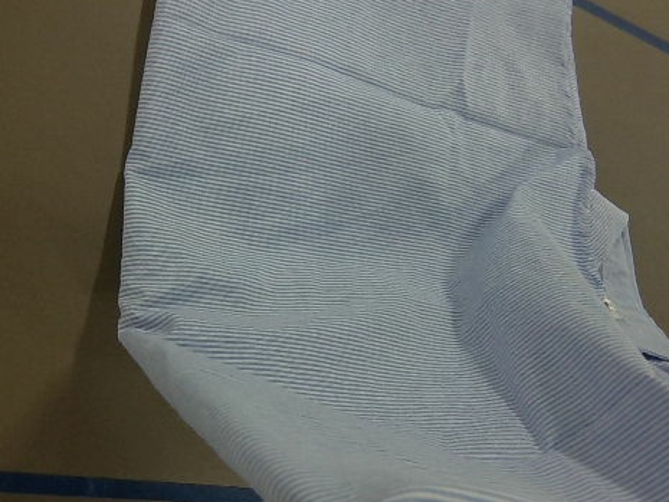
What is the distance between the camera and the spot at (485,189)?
0.463 m

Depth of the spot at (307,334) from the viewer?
0.382 m

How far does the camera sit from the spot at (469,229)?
0.457 m

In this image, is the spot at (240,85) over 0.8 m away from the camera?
no

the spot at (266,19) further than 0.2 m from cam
yes

